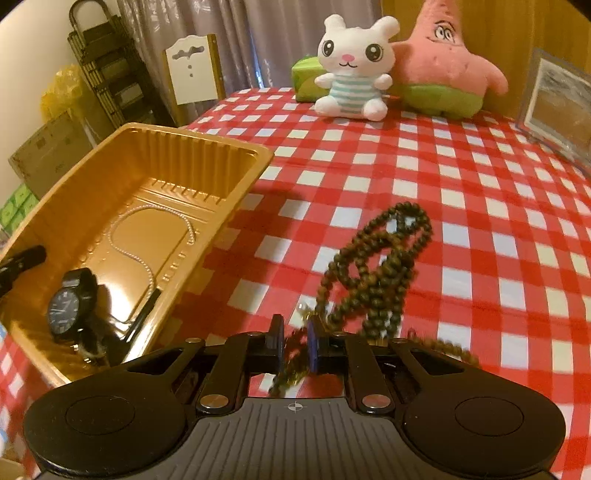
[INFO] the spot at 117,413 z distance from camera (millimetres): 44
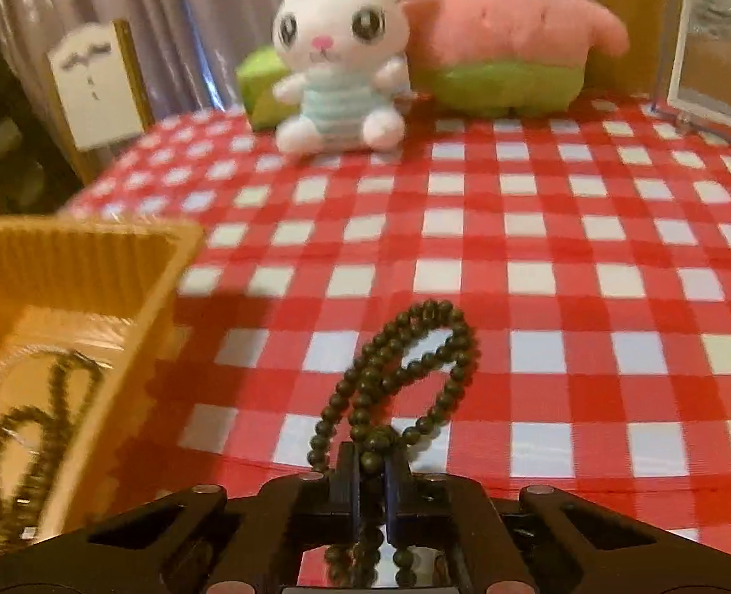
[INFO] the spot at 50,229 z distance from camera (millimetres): 269
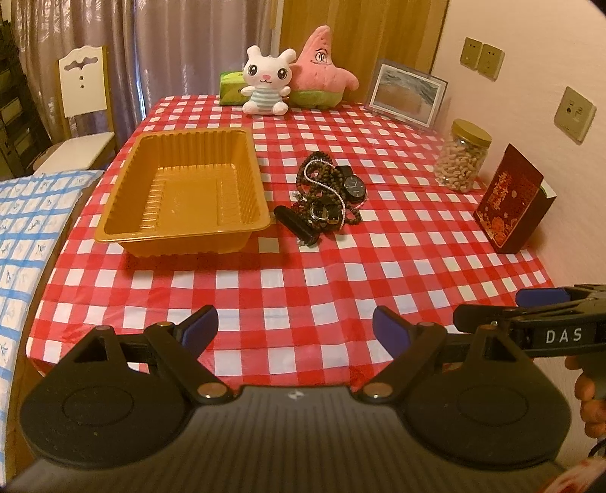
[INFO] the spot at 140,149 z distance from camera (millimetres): 417
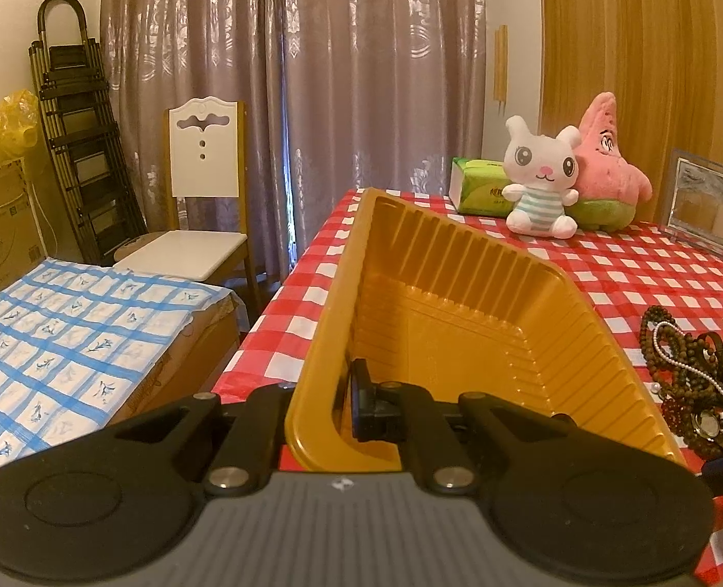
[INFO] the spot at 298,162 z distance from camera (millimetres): 1574
